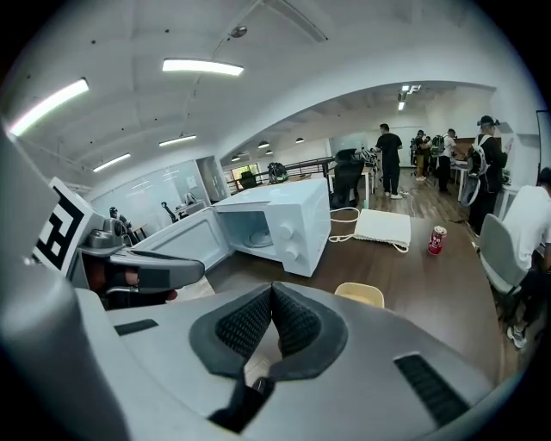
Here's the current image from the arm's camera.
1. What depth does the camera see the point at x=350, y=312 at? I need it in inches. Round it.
2 inches
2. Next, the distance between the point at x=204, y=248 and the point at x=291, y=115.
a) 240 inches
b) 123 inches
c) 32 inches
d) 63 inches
b
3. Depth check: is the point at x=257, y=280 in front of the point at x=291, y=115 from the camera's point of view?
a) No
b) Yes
b
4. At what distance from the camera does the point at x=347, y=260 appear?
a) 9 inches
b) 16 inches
b
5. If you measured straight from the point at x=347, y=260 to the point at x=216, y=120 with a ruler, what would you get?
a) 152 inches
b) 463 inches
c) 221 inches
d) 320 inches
c
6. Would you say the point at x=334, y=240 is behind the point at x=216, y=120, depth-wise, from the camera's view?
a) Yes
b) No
b
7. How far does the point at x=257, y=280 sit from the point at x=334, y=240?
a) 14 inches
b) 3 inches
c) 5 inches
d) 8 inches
a
